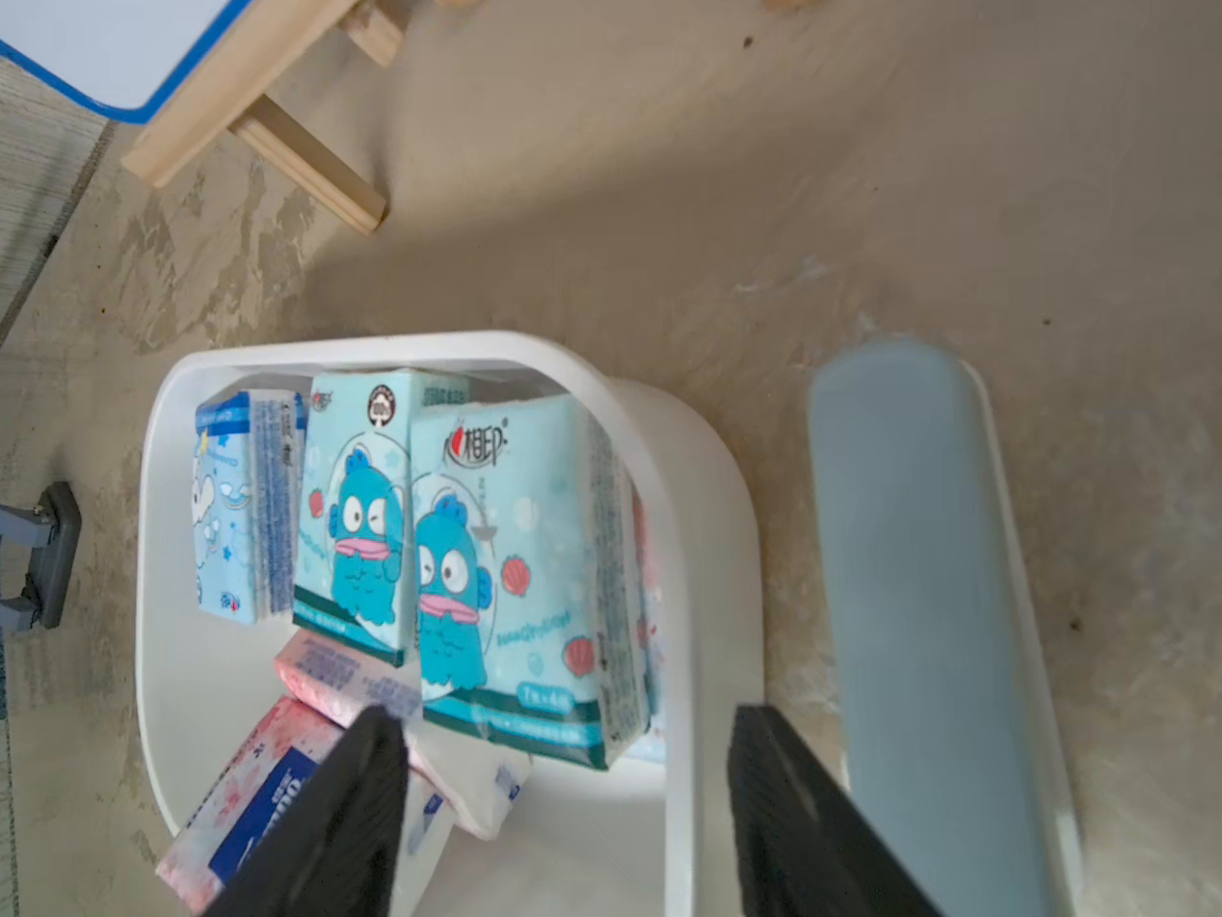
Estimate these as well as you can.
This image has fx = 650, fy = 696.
Vertical direction of the tissue packet seen at (528, 581) from the white storage box seen at (605, 875) in the frame: up
the pale blue packet seen at (220, 469) is the destination; in depth from the camera, the tissue packet seen at (528, 581) goes farther
Given the location of the white storage box seen at (605, 875), the move that brings the pale blue packet seen at (220, 469) there in camera terms is 13.3 centimetres right, 11.2 centimetres down and 2.9 centimetres back.
